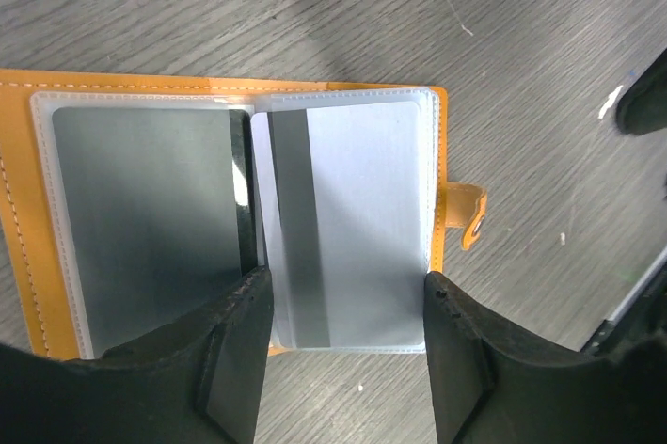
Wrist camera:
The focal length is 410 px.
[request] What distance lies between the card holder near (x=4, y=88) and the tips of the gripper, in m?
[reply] The gap from the gripper tips to the card holder near (x=4, y=88) is around 0.113 metres.
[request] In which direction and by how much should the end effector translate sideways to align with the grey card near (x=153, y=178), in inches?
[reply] For the fingers to line up with the grey card near (x=153, y=178), the hand should shift 2.3 inches to the left.
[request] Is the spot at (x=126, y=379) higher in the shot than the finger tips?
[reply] No.
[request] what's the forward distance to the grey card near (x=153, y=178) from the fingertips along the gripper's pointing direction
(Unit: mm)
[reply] For the fingertips to be even with the grey card near (x=153, y=178), the arm must advance 8 millimetres.
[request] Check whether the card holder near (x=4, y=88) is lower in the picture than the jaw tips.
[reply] No.
